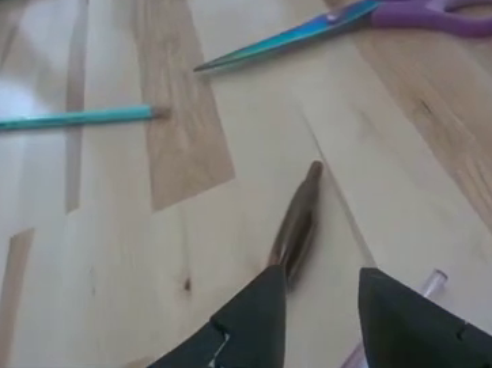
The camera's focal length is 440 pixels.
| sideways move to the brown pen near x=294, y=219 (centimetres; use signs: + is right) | -0.6 |
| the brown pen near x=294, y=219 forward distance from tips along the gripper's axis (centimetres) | 8.0 |
